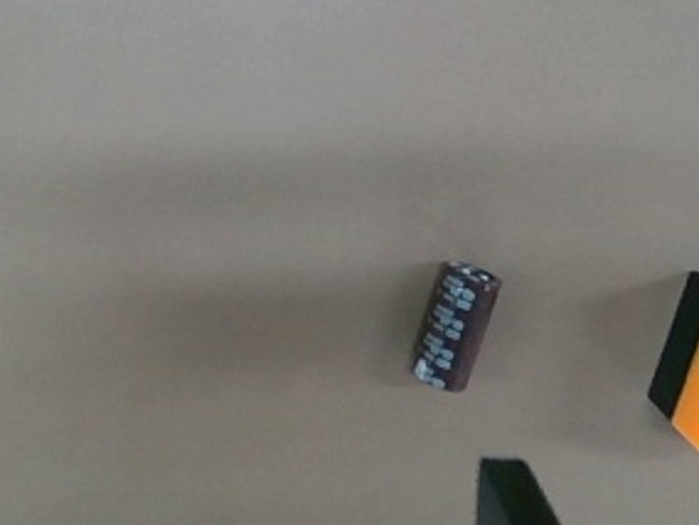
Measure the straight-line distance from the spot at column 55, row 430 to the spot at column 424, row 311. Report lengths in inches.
8.3 inches
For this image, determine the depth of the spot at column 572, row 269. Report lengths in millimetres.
525 millimetres
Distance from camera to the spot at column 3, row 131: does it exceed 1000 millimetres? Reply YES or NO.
NO
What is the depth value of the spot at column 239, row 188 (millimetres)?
495 millimetres
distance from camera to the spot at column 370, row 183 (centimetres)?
50.1 centimetres
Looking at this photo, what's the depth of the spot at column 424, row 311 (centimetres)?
52.3 centimetres
